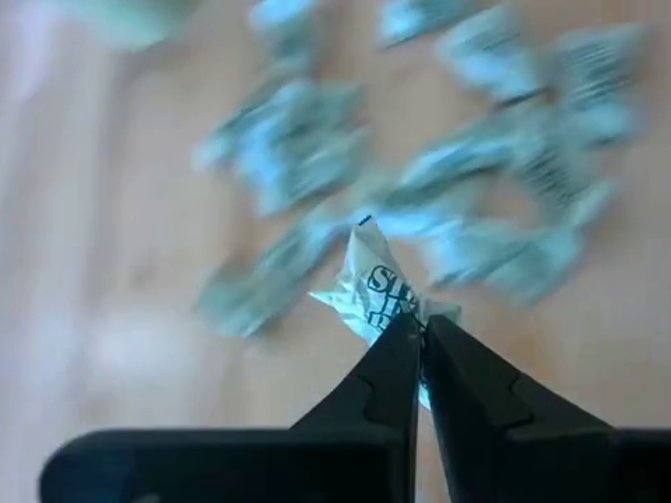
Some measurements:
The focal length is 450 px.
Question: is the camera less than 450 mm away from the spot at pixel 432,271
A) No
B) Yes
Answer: B

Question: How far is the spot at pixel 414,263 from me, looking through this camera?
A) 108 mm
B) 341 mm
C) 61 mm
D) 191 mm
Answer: D

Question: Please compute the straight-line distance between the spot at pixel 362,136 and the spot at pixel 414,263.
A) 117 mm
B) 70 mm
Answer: B

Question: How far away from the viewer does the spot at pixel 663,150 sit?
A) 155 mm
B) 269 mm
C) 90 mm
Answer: A

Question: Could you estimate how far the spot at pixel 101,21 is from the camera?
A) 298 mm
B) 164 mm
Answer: A

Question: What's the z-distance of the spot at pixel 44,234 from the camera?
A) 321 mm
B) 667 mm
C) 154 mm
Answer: A

